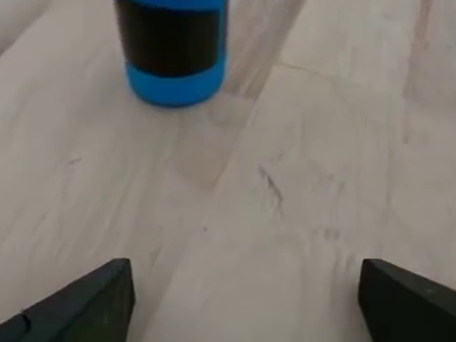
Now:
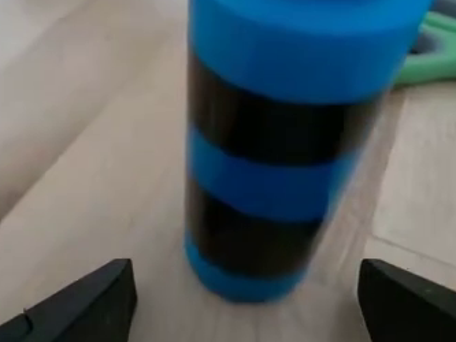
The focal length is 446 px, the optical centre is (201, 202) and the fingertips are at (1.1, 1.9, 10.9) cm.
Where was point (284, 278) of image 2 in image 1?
[202, 72]
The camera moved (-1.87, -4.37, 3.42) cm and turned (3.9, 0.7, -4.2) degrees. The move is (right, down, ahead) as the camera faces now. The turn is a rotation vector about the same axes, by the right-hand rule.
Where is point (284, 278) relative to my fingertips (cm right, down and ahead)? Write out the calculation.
In image 1: (202, 72)
Lens distortion: small
With the camera's turn undone = (202, 72) rotated by (-3.9, -0.7, 4.2) degrees = (205, 105)
Disparity in y = 105 - 278 = -173 px
Pixels from centre = 105 - 202 = -97 px
Depth = (focal length * move down - pixels from centre * move ahead) / disparity = (446 * (-4.37) - (-97) * 3.42) / (-173) = (-1949.02 - (-331.74)) / (-173) = -1617.28 / (-173) = 9.3 cm
Right of the camera = (x - centre x) * depth / focal length = (284 - 201) * 9.3 / 446 = 1.7 cm
Down from the camera = (y - centre y) * depth / focal length = (278 - 202) * 9.3 / 446 = 1.6 cm
Offset = (right, down, depth) - fingertips = (1.7, 1.6, 9.3) - (1.1, 1.9, 10.9) = (0.6, -0.3, -1.6) cm
If I closed now, would that point be between the fingertips? yes
